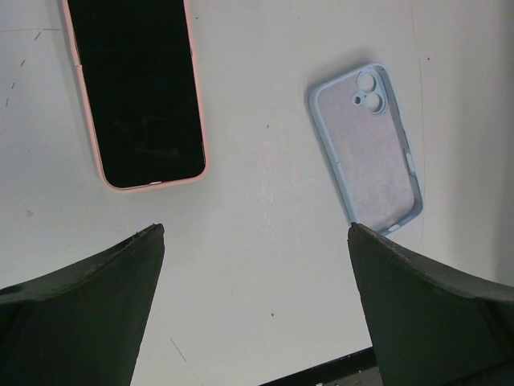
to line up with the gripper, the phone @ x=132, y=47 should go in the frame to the right.
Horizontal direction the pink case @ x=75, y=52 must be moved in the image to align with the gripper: right.
